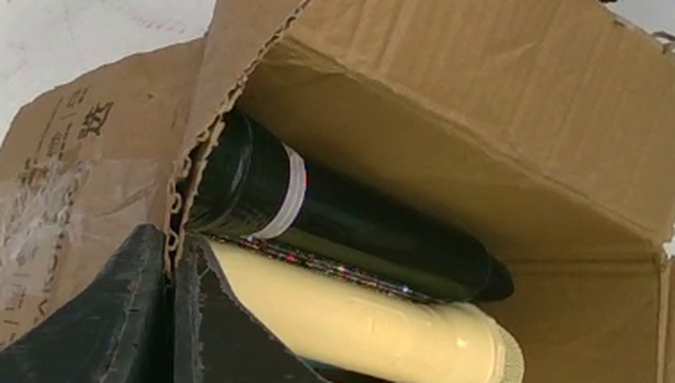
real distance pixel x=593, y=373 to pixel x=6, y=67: 312 mm
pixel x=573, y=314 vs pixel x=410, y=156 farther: pixel x=573, y=314
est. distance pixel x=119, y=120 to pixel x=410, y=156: 140 mm
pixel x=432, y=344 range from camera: 342 mm
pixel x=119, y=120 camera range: 166 mm
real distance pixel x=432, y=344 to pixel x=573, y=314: 73 mm
